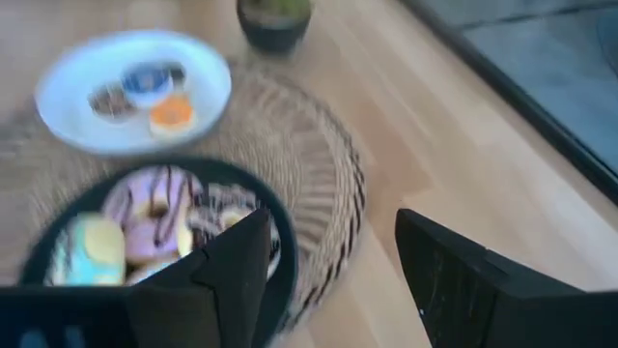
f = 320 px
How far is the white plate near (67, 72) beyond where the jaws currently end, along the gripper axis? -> It's 0.274 metres.
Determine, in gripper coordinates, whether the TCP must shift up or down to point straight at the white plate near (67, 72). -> You'd move up.
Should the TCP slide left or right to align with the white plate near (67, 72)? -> Left, I think.
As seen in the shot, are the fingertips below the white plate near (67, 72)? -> Yes.
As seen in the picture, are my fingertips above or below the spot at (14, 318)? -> In the picture, the fingertips are above the spot at (14, 318).
